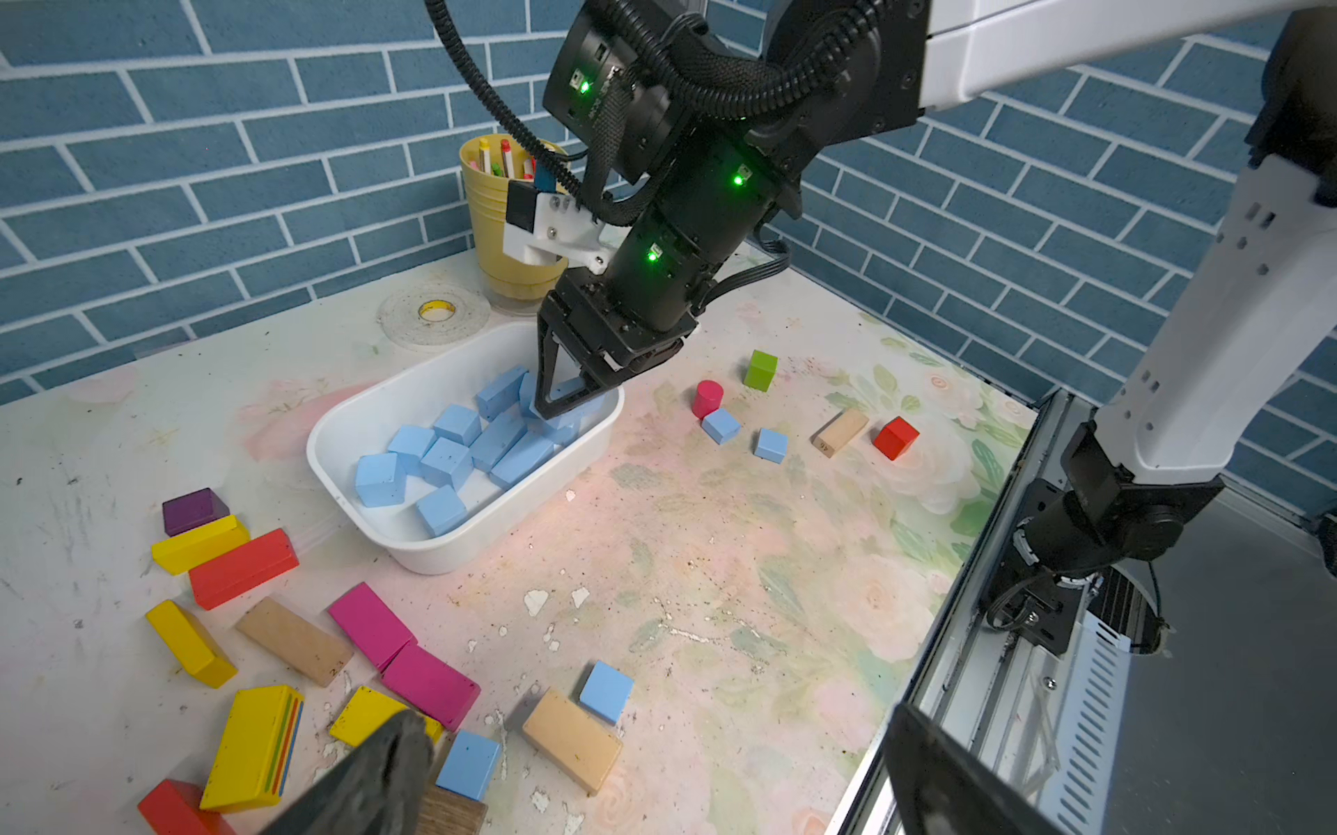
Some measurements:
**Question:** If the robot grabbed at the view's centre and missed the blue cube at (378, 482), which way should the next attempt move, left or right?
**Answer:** left

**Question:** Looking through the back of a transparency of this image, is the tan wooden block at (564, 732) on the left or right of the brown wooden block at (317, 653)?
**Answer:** left

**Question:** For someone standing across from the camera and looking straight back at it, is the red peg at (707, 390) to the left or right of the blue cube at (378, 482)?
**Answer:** left

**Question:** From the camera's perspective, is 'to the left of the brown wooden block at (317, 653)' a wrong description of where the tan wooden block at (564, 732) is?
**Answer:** yes

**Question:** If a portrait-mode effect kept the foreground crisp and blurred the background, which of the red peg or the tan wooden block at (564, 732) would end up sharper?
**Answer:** the tan wooden block

